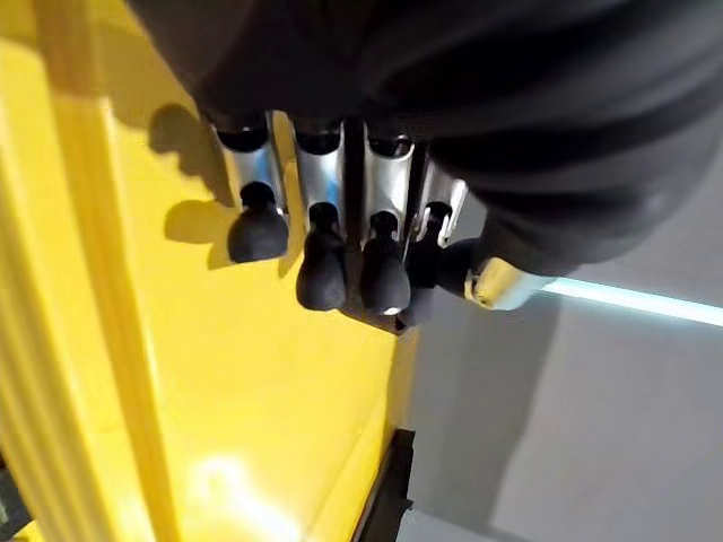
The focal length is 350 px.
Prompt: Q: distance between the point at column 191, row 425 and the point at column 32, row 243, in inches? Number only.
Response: 3.3

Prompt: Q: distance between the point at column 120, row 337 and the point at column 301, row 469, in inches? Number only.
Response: 6.8

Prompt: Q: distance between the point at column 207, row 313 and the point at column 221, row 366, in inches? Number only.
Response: 1.0

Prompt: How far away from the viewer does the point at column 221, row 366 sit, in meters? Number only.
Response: 0.149

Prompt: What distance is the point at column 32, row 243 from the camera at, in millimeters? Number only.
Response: 87

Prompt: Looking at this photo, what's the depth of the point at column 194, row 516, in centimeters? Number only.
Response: 15.3

